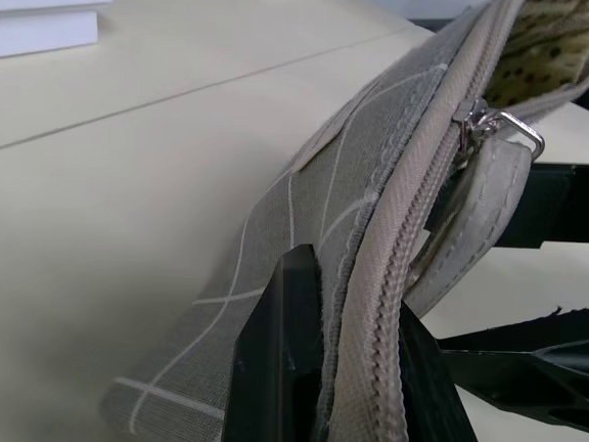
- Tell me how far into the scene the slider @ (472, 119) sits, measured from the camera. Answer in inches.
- 3.1 in or so.
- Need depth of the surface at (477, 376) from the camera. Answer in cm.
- 9.3 cm, roughly.
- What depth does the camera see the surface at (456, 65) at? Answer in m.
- About 0.086 m.
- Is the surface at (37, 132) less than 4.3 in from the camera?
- no
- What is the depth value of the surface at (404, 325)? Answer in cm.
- I'd estimate 6.6 cm.
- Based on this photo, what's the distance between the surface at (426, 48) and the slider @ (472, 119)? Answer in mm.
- Estimated: 34 mm.
